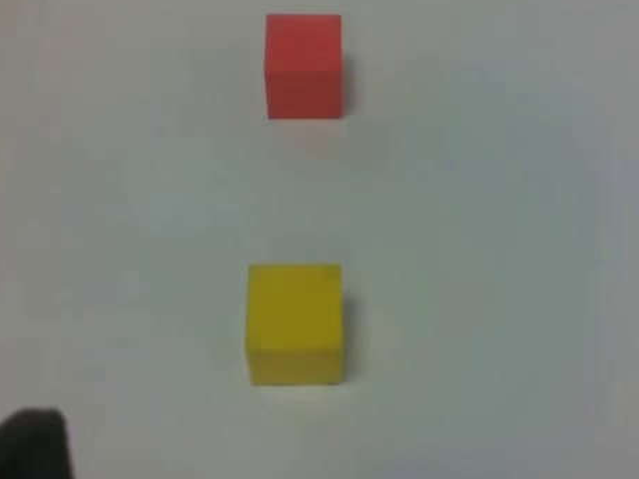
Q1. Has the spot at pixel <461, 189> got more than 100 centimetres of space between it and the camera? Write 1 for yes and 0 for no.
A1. 0

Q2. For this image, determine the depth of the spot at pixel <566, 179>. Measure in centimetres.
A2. 44.2 centimetres

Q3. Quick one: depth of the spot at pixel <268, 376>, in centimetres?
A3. 36.7 centimetres

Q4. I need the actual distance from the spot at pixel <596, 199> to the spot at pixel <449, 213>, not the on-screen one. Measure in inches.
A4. 3.0 inches

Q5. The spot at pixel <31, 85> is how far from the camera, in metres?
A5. 0.476 metres

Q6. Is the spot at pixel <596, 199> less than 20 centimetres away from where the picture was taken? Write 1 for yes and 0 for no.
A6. 0

